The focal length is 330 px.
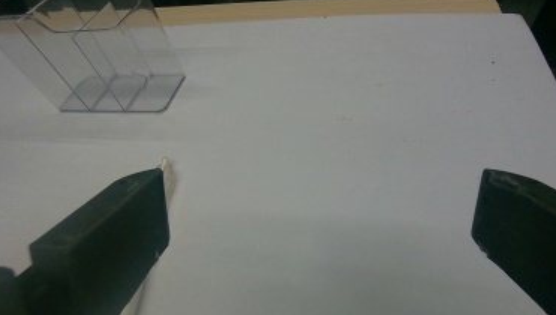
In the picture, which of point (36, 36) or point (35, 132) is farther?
point (35, 132)

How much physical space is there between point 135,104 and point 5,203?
0.136m

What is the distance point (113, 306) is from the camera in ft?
0.220

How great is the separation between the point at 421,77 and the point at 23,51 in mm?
342

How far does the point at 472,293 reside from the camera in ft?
0.545

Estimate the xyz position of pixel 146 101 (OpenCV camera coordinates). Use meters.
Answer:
(-0.133, -0.057, 0.335)

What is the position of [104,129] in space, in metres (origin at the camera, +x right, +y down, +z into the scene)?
(-0.166, -0.027, 0.317)

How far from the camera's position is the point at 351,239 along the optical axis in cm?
19.7

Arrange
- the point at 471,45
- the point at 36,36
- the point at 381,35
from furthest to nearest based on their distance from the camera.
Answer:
the point at 381,35 > the point at 471,45 > the point at 36,36

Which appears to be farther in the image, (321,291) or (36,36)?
(36,36)

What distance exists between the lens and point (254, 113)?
11.42 inches

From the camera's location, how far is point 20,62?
294 millimetres

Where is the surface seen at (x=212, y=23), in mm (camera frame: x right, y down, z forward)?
(-93, -190, 464)

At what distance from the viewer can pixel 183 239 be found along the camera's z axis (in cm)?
21.9

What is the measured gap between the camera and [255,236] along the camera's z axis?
211mm

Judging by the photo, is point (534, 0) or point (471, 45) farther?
point (534, 0)

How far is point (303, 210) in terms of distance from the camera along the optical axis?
217 mm

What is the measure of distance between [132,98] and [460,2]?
390 mm

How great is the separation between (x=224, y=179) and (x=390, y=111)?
5.61 inches

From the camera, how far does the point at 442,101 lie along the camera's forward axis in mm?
257

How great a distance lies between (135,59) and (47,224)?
15.6 centimetres

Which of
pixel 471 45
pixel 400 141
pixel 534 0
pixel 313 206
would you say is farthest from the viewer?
pixel 534 0

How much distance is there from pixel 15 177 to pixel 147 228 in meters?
0.295
